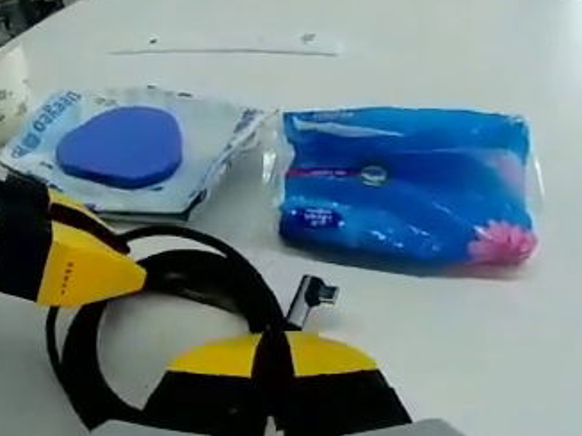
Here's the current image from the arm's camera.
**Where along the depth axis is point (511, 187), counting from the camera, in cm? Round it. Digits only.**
16

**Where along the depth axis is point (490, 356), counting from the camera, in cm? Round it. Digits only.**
15

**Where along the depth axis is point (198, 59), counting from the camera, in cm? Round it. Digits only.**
37

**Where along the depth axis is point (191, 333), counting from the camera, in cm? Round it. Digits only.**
17

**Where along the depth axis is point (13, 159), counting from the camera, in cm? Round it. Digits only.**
25

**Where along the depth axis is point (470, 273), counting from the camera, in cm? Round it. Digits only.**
18

